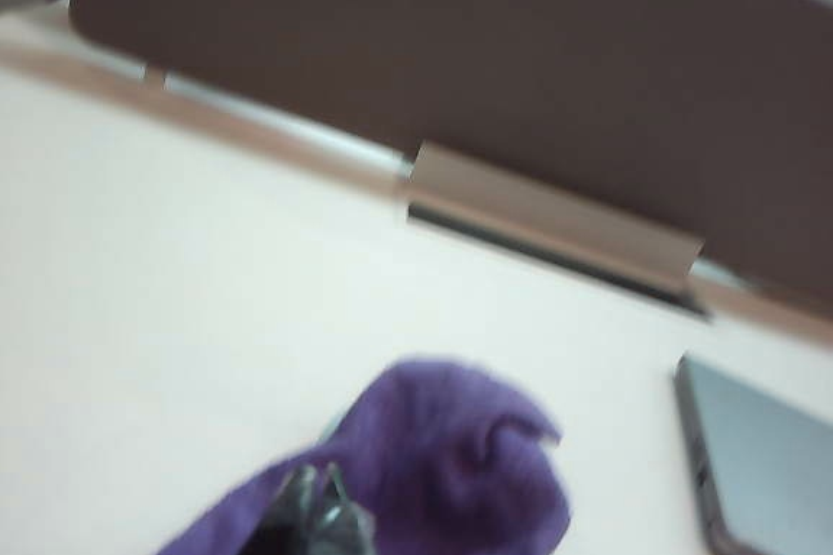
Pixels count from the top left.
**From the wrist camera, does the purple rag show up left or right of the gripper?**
right

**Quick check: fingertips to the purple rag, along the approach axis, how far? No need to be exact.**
7 inches

